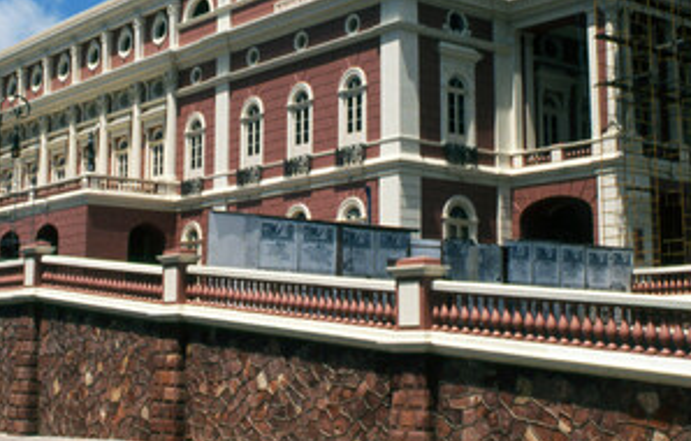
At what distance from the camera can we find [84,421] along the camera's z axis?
2340cm

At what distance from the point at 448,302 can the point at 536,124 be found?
20.8m

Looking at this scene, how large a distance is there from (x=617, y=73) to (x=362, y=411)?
19.0m

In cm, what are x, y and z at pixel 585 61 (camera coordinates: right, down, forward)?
(758, -502, 3745)

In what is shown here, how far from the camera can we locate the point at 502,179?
35.6m

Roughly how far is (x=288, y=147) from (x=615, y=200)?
34.6ft

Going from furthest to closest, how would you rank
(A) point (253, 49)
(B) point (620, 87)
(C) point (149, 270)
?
1. (A) point (253, 49)
2. (B) point (620, 87)
3. (C) point (149, 270)

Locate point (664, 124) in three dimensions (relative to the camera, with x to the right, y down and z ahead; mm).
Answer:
(9542, -2880, 35576)

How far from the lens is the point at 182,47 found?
42546mm

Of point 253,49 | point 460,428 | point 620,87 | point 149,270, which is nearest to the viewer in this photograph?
point 460,428

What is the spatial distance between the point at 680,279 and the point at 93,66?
2869cm

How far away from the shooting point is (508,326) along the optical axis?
1596 cm

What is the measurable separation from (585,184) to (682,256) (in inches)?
149

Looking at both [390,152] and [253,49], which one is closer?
[390,152]

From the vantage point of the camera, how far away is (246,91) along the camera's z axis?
3971 cm

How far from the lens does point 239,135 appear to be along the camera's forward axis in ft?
131

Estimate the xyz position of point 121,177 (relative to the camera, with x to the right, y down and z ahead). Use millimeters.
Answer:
(-7802, -1506, 41761)

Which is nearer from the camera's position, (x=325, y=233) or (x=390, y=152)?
(x=325, y=233)

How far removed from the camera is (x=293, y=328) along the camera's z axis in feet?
60.3

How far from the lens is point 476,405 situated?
16026mm

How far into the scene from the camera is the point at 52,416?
24.4m

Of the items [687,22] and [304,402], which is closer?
[304,402]

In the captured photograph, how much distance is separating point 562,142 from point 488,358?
21754 millimetres
